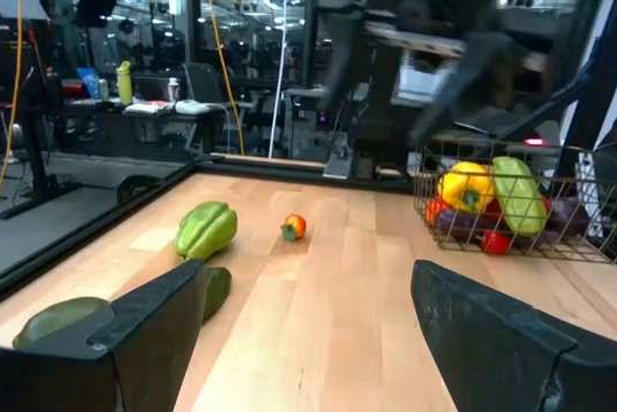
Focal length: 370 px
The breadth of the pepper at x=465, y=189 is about 2.9 inches.
